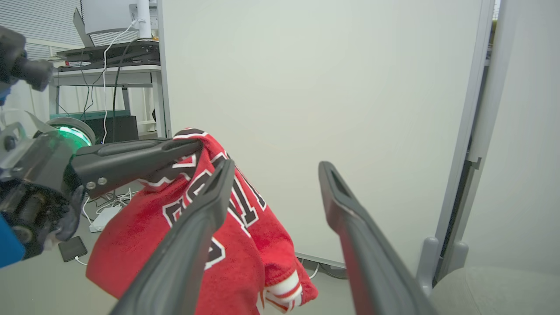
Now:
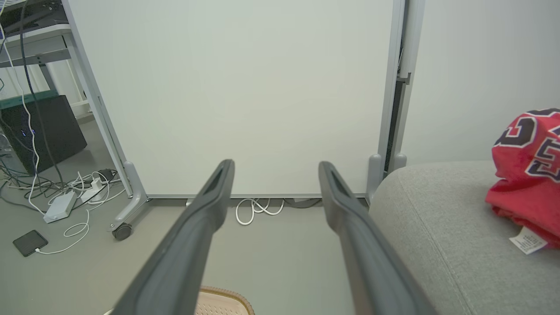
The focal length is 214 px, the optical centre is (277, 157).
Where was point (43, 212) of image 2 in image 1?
[91, 221]
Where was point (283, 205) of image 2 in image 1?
[318, 270]
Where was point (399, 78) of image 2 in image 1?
[467, 162]
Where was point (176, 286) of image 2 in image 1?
on the gripper
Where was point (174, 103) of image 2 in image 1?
[232, 148]
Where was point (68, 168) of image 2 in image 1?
hidden
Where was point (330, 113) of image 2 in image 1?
[386, 184]
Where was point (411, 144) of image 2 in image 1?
[476, 233]
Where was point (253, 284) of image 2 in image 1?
out of view
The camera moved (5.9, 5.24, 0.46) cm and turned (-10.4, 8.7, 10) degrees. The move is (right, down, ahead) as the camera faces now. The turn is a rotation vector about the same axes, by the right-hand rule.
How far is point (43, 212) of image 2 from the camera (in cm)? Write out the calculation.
Same point in image 1: (91, 221)
Lens distortion: too large to triangulate
Estimated depth ≈ 100.5 cm
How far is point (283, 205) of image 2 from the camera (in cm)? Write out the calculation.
Same point in image 1: (318, 270)
Lens distortion: small
Corrected for the turn = (318, 270) rotated by (10.4, -8.7, -10) degrees = (297, 217)
Parallax in x = 297 - 283 = 14 px
Pixels from centre = 297 - 277 = 20 px
Depth = (focal length · move right - pixels from centre · move ahead) / parallax = (214 · 5.9 - 20 · 0.46) / 14 = (1262.6 - 9.2) / 14 = 1253.4 / 14 = 89.5 cm
